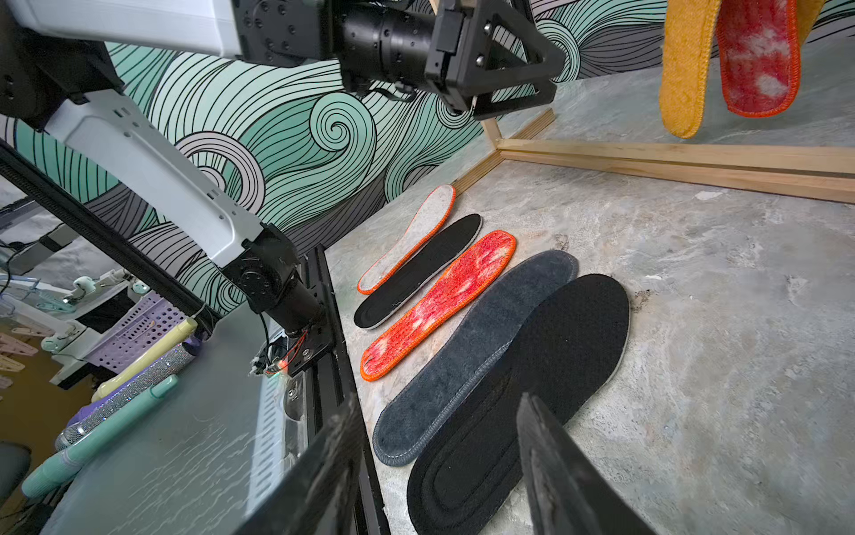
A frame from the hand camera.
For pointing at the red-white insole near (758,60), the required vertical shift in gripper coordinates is up.
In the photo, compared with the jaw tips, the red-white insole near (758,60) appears higher.
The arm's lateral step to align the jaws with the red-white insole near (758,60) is 30.5 cm to the right.
